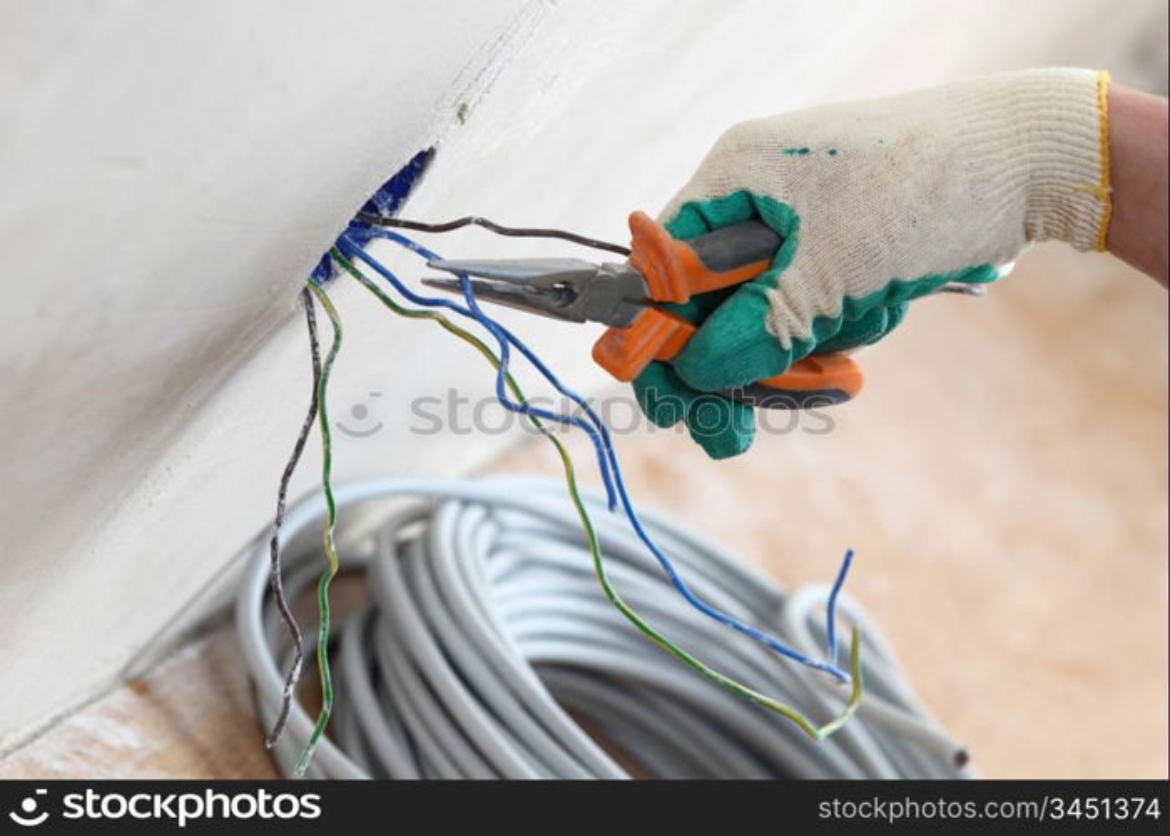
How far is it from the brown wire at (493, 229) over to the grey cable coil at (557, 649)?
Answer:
0.432 m
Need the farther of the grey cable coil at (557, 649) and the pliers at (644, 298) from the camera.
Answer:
The grey cable coil
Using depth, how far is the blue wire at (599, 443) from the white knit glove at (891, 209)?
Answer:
0.154 m
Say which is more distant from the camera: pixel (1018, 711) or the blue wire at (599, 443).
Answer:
Pixel (1018, 711)
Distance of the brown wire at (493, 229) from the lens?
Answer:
0.851 m
